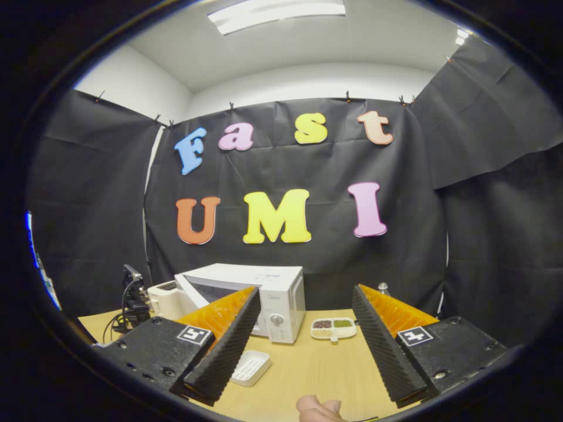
> Depth estimate for pixel (387,105), please. (in cm)
86.8 centimetres
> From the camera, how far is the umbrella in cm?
umbrella not visible
> Do you see a white microwave anywhere?
yes
